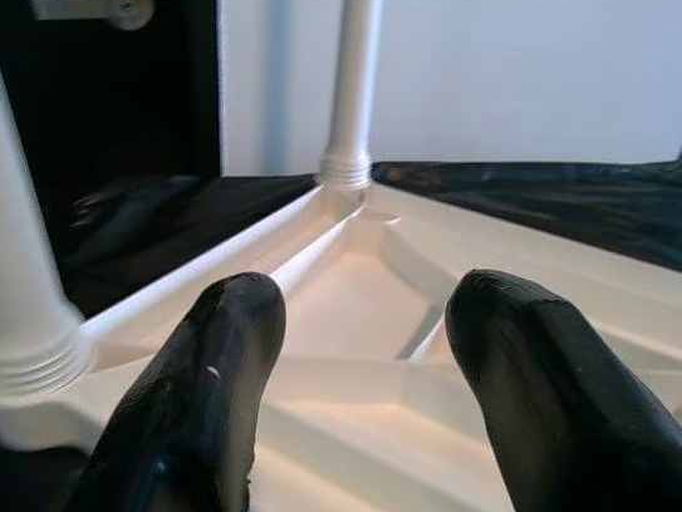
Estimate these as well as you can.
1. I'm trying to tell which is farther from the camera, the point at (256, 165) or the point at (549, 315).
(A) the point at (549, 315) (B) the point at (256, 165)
(B) the point at (256, 165)
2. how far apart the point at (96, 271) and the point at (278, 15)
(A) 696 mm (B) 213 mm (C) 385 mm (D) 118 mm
(C) 385 mm
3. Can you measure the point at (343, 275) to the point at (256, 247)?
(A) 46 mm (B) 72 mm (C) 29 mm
(B) 72 mm
